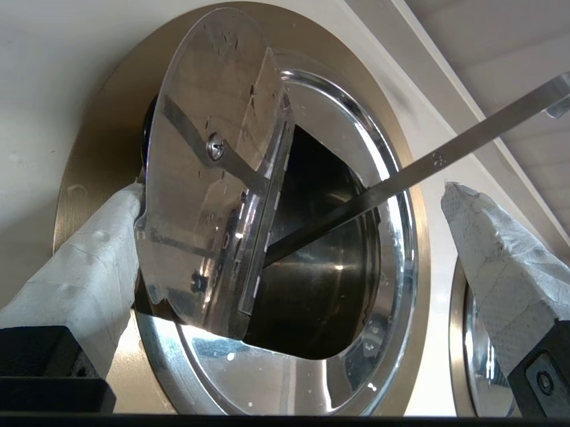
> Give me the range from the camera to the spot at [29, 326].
The depth is 7.5cm.
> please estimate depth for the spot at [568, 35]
Depth: 32.8cm.
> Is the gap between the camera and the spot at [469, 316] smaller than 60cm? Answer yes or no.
yes
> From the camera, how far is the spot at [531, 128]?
Estimated at 44.8cm.
